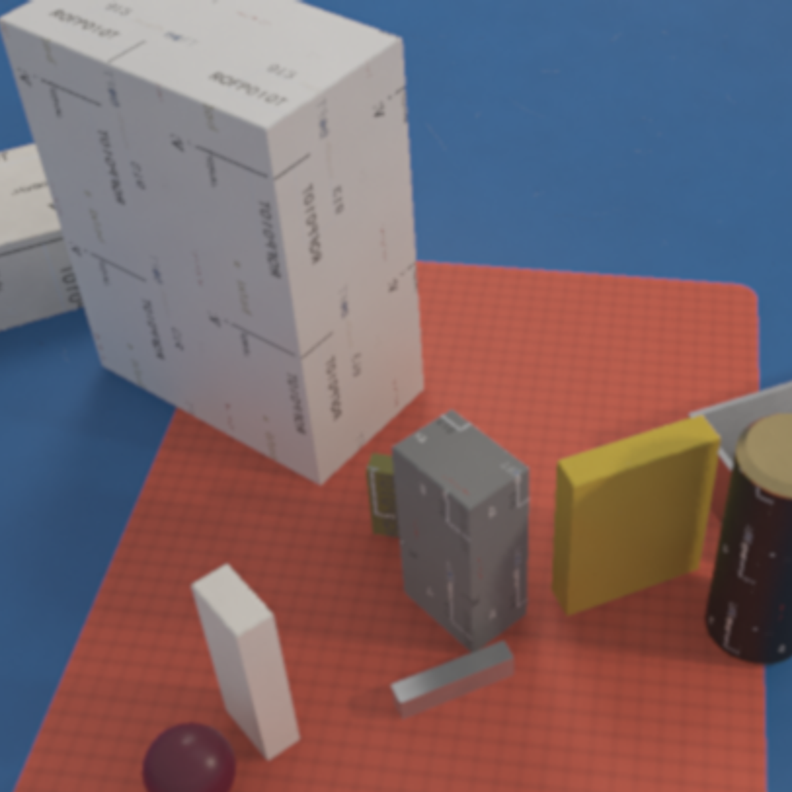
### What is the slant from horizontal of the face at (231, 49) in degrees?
About 0°

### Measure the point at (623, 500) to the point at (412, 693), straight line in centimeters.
About 14.0 centimeters

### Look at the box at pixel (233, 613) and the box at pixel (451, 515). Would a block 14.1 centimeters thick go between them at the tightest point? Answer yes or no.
No

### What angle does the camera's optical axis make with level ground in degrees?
About 43°

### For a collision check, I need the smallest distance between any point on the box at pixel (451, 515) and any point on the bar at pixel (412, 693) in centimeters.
About 0.8 centimeters

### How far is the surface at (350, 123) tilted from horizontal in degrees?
About 90°

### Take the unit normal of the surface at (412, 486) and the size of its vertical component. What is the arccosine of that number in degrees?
About 90°

